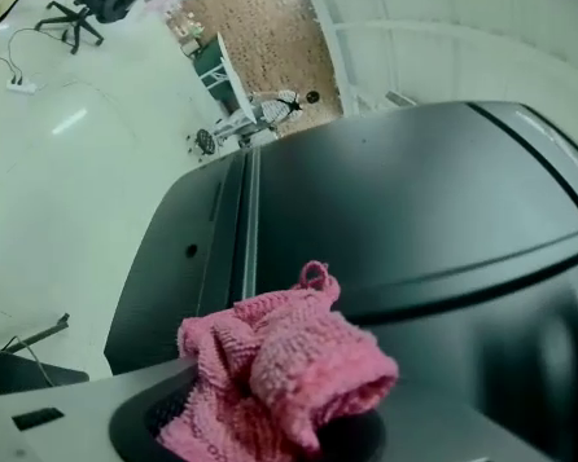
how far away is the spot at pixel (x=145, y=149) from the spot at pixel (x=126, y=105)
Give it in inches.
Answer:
18.3
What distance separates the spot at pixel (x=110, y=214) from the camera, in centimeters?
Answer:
93.1
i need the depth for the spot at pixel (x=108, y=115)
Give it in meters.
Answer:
1.034
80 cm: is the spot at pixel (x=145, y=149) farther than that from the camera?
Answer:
Yes.
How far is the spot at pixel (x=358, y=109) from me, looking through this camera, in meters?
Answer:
3.967
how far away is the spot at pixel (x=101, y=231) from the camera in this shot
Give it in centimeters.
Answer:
84.0
